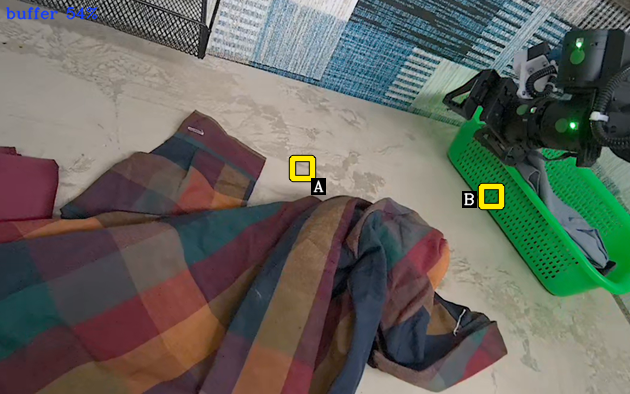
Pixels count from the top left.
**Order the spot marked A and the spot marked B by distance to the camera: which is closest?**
The spot marked A.

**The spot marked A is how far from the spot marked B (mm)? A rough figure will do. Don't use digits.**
Three hundred fifty-two millimetres.

